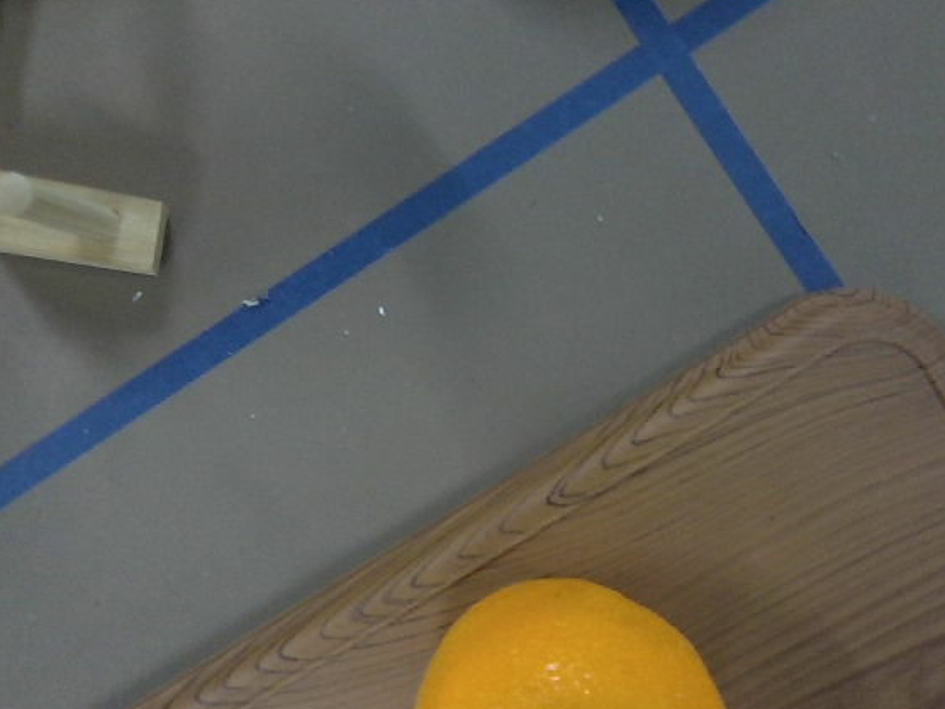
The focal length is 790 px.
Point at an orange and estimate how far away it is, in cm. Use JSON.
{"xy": [559, 677], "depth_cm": 15.9}
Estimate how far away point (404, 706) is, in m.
0.206
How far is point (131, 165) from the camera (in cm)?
21.8
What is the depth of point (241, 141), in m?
0.219
